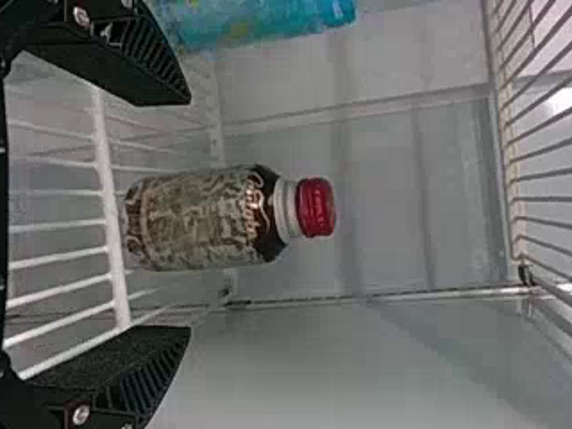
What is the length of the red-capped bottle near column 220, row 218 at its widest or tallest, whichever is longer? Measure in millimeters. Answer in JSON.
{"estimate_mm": 129}
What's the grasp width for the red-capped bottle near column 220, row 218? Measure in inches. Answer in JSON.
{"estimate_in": 2.4}
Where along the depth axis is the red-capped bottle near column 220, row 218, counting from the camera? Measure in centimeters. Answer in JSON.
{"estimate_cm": 22.5}
